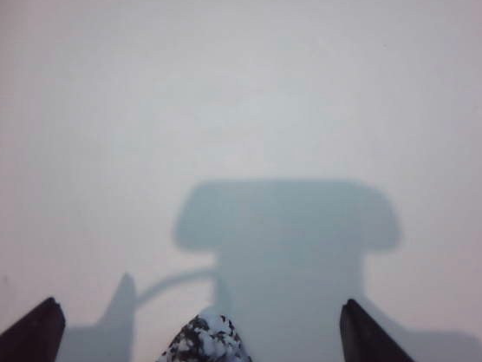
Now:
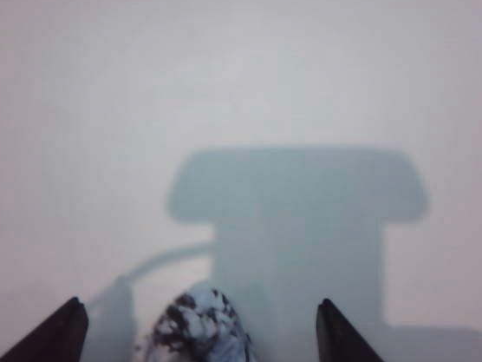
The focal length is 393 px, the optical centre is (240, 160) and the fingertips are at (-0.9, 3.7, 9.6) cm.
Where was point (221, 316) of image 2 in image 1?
[228, 339]
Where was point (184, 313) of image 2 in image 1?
[199, 334]
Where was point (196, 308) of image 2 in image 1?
[209, 330]
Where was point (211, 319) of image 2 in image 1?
[221, 341]
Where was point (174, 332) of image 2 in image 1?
[191, 350]
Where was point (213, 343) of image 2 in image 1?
out of view
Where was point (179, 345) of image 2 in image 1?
[194, 361]
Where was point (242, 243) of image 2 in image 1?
[240, 271]
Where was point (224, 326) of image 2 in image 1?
[231, 348]
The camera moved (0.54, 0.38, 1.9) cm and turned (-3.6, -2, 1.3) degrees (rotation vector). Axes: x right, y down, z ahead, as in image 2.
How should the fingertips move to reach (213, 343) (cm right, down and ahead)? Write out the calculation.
Same point in image 1: out of view, so can't triangulate
Depth by eye ≈ 10.3 cm
Right of the camera = (x - centre x) * depth / focal length = (213 - 240) * 10.3 / 393 = -0.7 cm
Down from the camera = (y - centre y) * depth / focal length = (343 - 160) * 10.3 / 393 = 4.8 cm
From the fingertips = (right, down, depth) - fingertips = (-0.7, 4.8, 10.3) - (-0.9, 3.7, 9.6) = (0.2, 1.1, 0.7) cm
Between the fingers? maybe
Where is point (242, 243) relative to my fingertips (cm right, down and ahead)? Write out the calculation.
Same point in image 1: (240, 271)
Lens distortion: small
Corrected for the turn = (240, 271) rotated by (3.6, 2, -1.3) degrees = (256, 245)
Disparity in x = 256 - 242 = 14 px
Pixels from centre = 256 - 240 = 16 px
Depth = (focal length * move right - pixels from centre * move ahead) / disparity = (393 * 0.54 - 16 * 1.9) / 14 = (212.22 - 30.4) / 14 = 181.82 / 14 = 13.0 cm
Right of the camera = (x - centre x) * depth / focal length = (242 - 240) * 13.0 / 393 = 0.1 cm
Down from the camera = (y - centre y) * depth / focal length = (243 - 160) * 13.0 / 393 = 2.7 cm
From the fingertips = (right, down, depth) - fingertips = (0.1, 2.7, 13.0) - (-0.9, 3.7, 9.6) = (1.0, -1.0, 3.4) cm
Between the fingers? no
